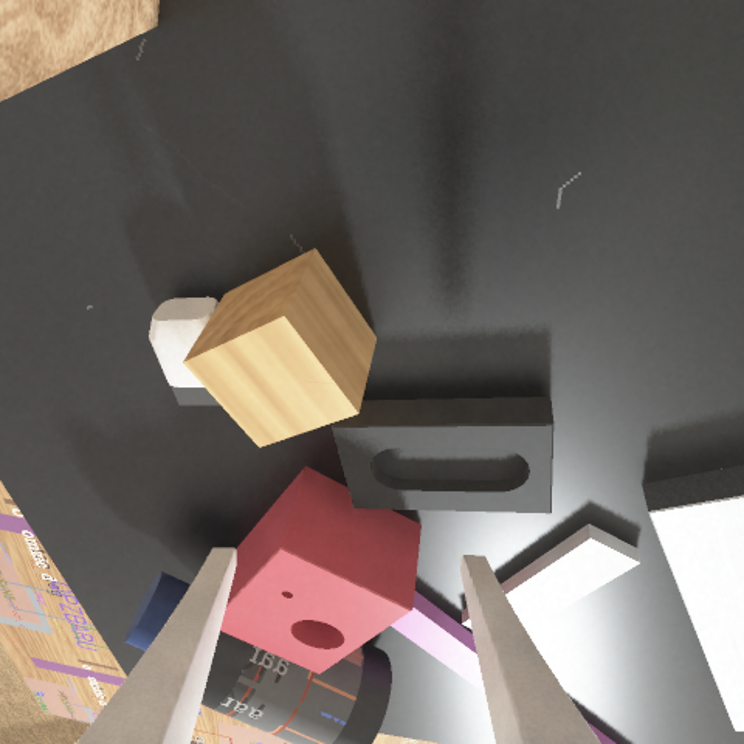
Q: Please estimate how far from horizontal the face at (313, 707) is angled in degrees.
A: 46
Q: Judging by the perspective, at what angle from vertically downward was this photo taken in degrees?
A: 40
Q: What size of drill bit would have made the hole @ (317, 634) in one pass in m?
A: 0.02
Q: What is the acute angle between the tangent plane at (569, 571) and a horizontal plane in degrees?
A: 0
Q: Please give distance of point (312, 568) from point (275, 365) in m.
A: 0.08
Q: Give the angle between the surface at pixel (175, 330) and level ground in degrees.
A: 18
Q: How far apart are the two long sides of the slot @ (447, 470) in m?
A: 0.02
